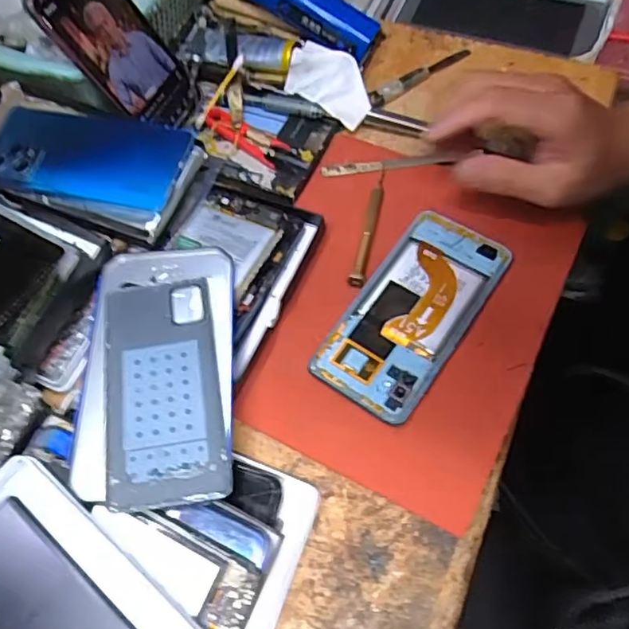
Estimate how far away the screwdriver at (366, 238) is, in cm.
44.2
